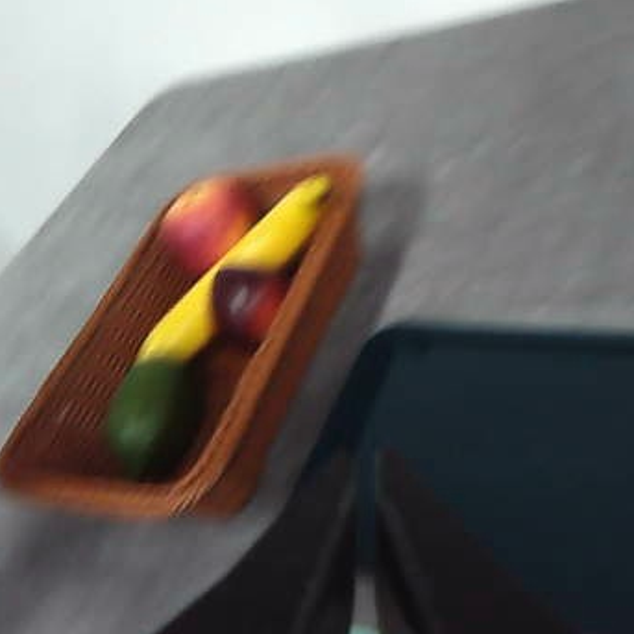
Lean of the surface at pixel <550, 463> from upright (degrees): 90°
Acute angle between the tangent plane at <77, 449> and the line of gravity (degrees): 14°
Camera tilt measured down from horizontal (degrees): 37°
